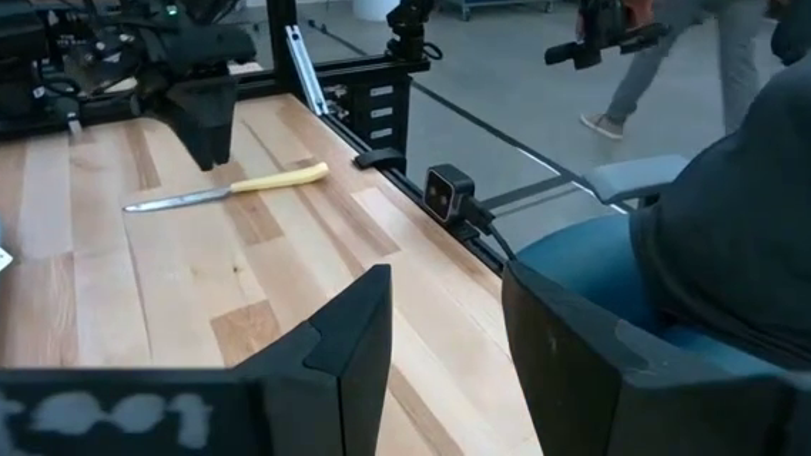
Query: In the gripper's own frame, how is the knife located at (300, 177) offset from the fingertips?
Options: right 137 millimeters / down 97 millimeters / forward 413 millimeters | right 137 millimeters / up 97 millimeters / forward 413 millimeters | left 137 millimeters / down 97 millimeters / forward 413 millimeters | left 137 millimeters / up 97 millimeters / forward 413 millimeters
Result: left 137 millimeters / down 97 millimeters / forward 413 millimeters
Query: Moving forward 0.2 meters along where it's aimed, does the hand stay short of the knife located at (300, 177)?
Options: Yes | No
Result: Yes
